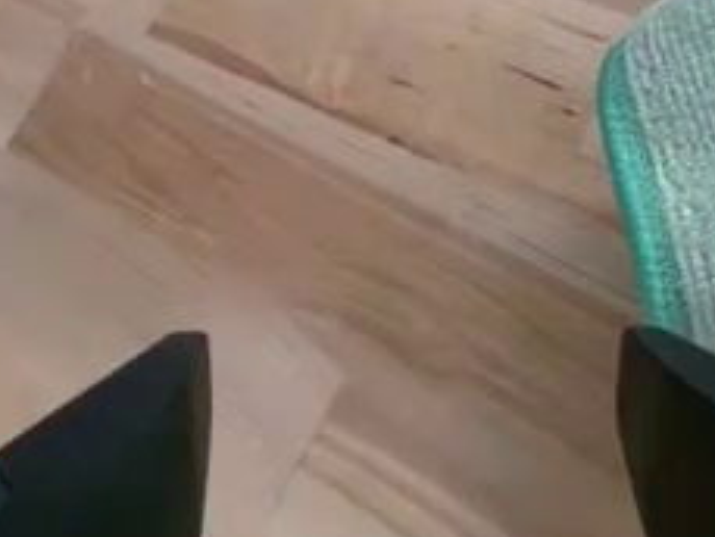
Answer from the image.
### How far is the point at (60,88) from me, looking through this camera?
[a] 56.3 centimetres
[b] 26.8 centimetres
b

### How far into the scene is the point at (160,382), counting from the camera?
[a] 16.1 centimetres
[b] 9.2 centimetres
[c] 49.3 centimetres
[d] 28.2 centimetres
b

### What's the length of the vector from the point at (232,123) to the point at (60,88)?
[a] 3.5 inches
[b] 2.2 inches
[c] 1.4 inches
b

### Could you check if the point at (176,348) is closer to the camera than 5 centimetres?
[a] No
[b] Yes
a

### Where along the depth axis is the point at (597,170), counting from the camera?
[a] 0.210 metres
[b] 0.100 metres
a

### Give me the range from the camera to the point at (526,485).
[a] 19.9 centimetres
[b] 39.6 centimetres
a

